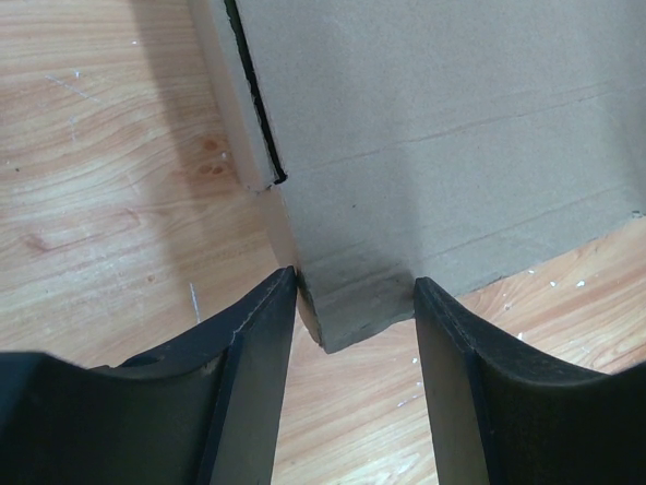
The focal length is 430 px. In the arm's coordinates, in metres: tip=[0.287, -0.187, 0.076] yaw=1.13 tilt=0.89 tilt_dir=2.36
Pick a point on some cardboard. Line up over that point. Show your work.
Cardboard: pixel (474, 118)
Spot straight below the gripper: (353, 279)
Offset right in the image: about 0.050 m
Offset up in the image: about 0.060 m
Image right, in the arm's axes = (cos(yaw), sin(yaw)) = (cos(1.13), sin(1.13)) = (0.427, 0.904)
Image up, in the arm's axes = (-sin(yaw), cos(yaw)) = (-0.904, 0.427)
Move = offset right * image right + offset up * image up = 0.050 * (0.427, 0.904) + 0.060 * (-0.904, 0.427) = (-0.033, 0.071) m
Target = tip + move = (0.287, -0.187) + (-0.033, 0.071) = (0.254, -0.116) m
Distance to move = sqrt((-0.033)^2 + 0.071^2) = 0.078 m
Lined up before the move (within 0.02 m)? 0.078 >= 0.02, so no
